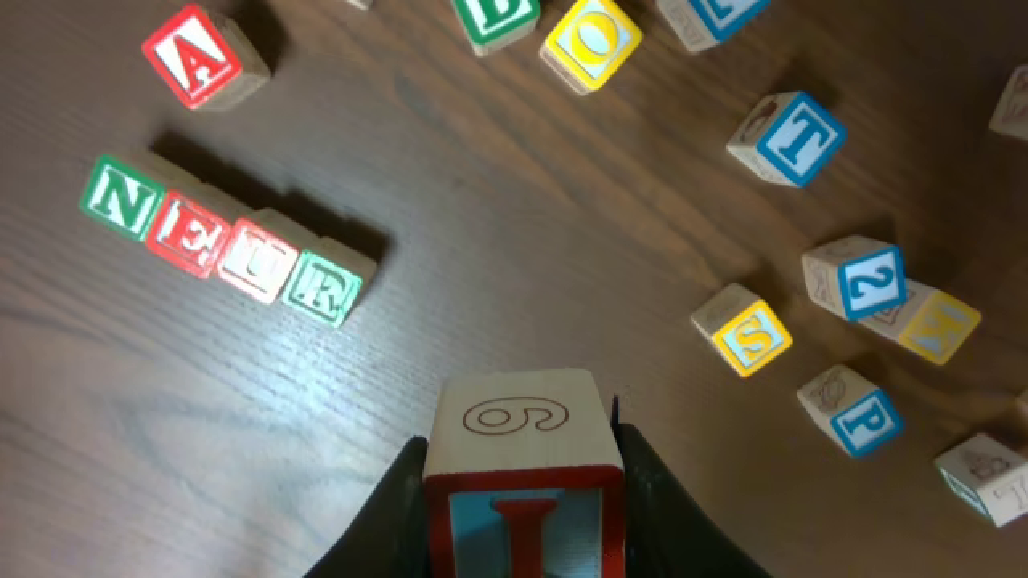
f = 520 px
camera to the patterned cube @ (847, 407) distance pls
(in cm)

26 centimeters

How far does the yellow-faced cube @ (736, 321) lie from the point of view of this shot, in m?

0.25 meters

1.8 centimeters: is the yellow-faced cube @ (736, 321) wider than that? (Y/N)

Y

